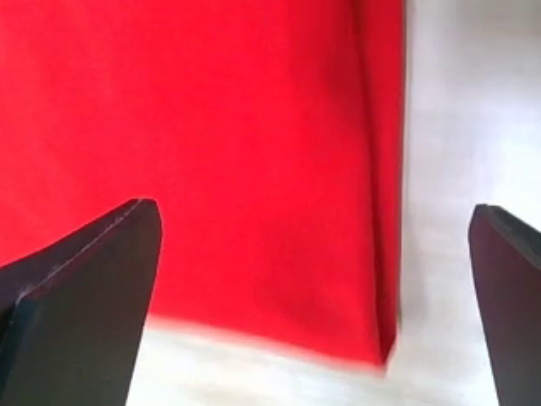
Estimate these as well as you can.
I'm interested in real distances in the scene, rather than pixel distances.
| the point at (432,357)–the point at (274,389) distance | 8.0 centimetres |
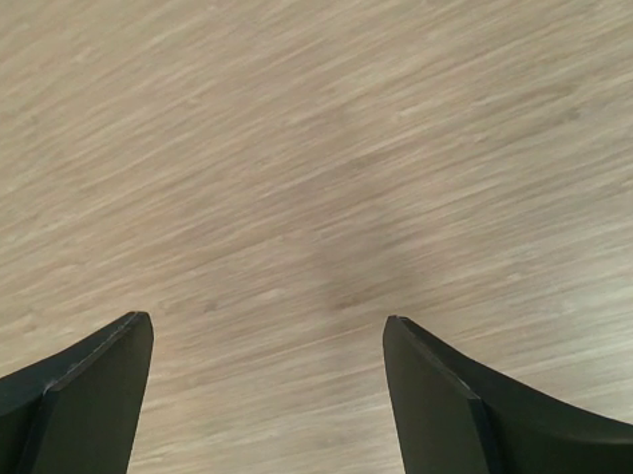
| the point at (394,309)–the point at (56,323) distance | 22.6 centimetres |
